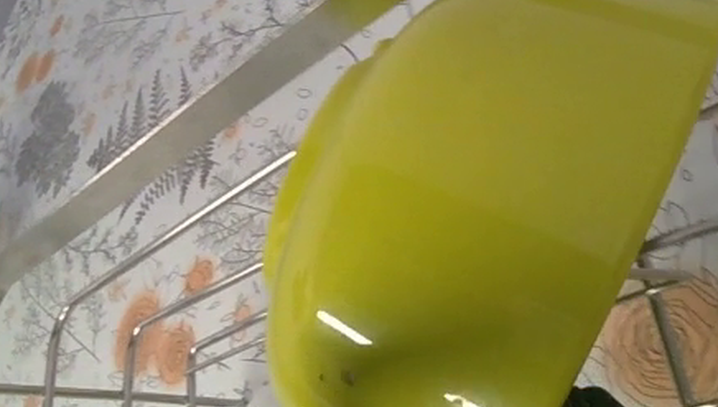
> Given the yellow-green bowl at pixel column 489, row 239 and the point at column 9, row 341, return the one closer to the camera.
The nearer to the camera, of the yellow-green bowl at pixel column 489, row 239 and the point at column 9, row 341, is the yellow-green bowl at pixel column 489, row 239.
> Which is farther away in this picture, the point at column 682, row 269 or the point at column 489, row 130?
Checking the point at column 682, row 269 against the point at column 489, row 130, the farther from the camera turns out to be the point at column 682, row 269.
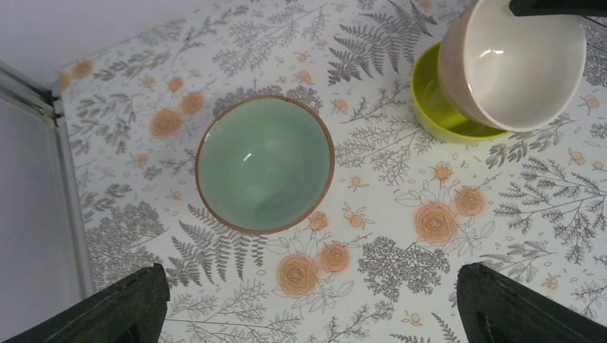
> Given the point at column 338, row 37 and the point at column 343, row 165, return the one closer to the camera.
The nearer to the camera, of the point at column 338, row 37 and the point at column 343, row 165, is the point at column 343, row 165.
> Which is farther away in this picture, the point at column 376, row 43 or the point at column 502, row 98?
Checking the point at column 376, row 43 against the point at column 502, row 98, the farther from the camera turns out to be the point at column 376, row 43.
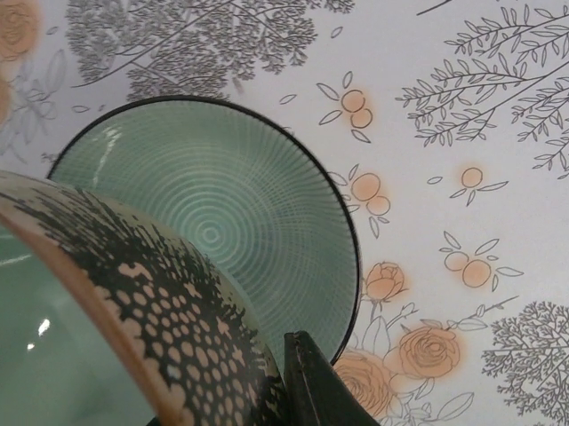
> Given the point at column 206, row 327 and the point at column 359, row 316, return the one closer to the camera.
The nearer to the camera, of the point at column 206, row 327 and the point at column 359, row 316, is the point at column 206, row 327.
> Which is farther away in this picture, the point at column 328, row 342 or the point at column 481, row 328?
Checking the point at column 328, row 342 against the point at column 481, row 328, the farther from the camera turns out to be the point at column 481, row 328.
